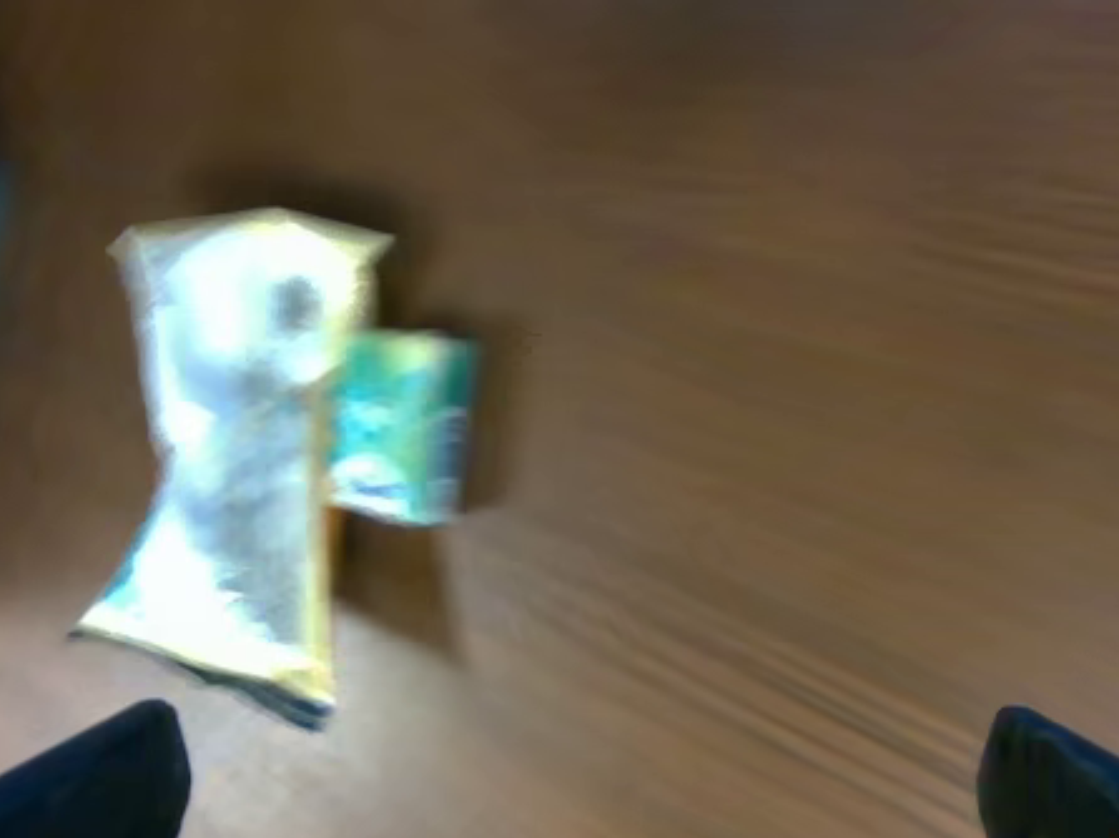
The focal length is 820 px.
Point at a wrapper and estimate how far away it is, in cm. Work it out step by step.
Position in the image: (249, 284)
Endpoints: (199, 672), (256, 212)
Size in pixels = sqrt((256 - 199)^2 + (672 - 212)^2) = 464 px
Real size: about 19.7 cm
Depth = focal length * real size / size in pixels = 820 * 19.7 / 464 = 34.8 cm
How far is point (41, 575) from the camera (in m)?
0.496
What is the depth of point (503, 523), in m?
0.340
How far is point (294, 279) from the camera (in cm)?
35.5
